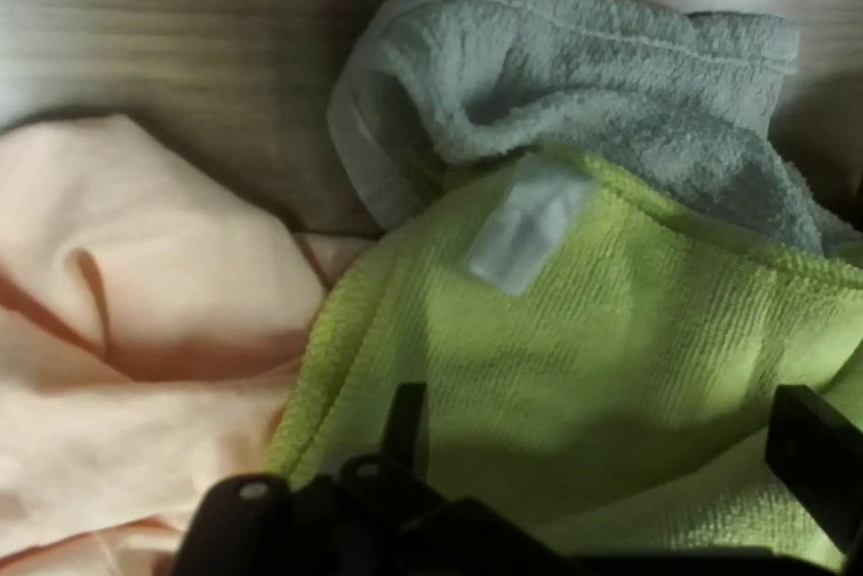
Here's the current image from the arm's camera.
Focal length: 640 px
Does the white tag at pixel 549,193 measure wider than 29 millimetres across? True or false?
False.

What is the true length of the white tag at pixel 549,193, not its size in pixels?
34 millimetres.

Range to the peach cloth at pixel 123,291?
152 millimetres.

